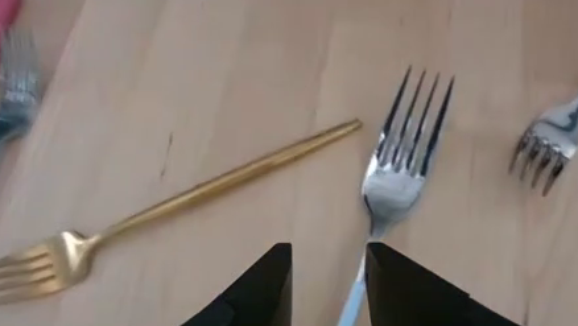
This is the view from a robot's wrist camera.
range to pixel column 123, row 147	8.2 inches
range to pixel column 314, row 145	7.9 inches
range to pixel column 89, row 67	8.9 inches
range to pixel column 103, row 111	8.5 inches
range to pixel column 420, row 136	7.9 inches
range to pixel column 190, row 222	7.5 inches
